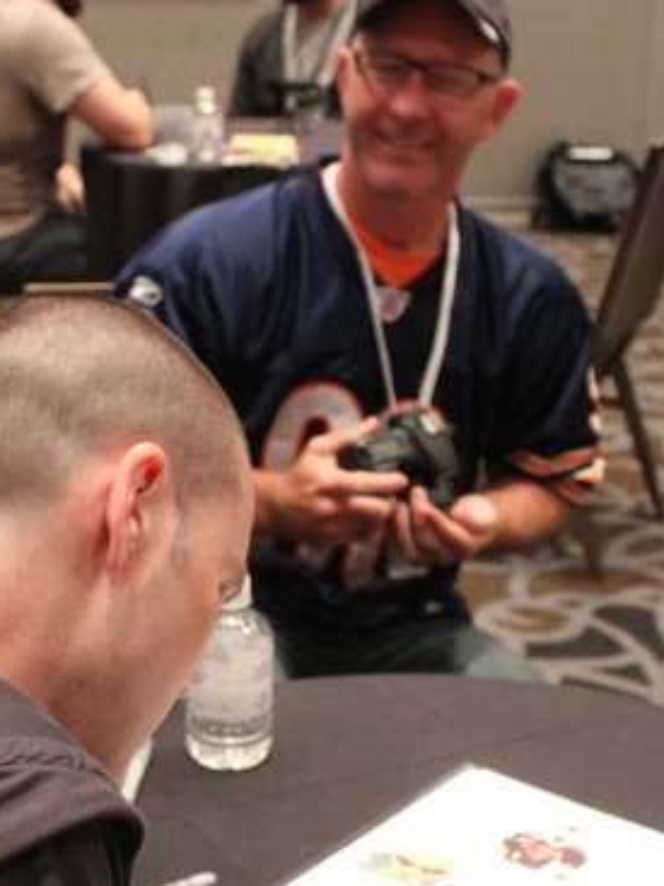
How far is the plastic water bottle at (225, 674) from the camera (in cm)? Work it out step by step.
Edges: (247, 575), (239, 772)
Actual span: about 17.8 cm
Span in pixels = sqrt((247 - 239)^2 + (772 - 575)^2) = 197 px
Focal length: about 1670 px
Distance = focal length * actual span / span in pixels = 1670 * 17.8 / 197 = 150.9 cm
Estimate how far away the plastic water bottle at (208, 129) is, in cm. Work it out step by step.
Edges: (209, 86), (205, 163)
Actual span: about 19.4 cm
Span in pixels = sqrt((209 - 205)^2 + (163 - 86)^2) = 77 px
Distance = focal length * actual span / span in pixels = 1670 * 19.4 / 77 = 420.8 cm
